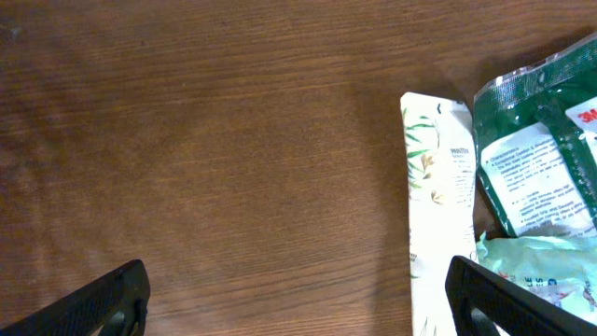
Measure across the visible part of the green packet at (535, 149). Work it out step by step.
Physical size: about 12.3 cm
Endpoints: (535, 65), (535, 234)
Size in pixels = 234 - 65 = 169 px
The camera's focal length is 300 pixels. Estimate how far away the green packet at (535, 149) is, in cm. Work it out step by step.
Distance from the camera = focal length * physical size / size in pixels = 300 * 12.3 / 169 = 21.8 cm
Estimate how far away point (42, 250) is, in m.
0.24
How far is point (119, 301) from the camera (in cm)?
8.0
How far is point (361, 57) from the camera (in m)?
0.24
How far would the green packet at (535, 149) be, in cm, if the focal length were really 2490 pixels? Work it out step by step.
Distance from the camera = focal length * physical size / size in pixels = 2490 * 12.3 / 169 = 181.2 cm
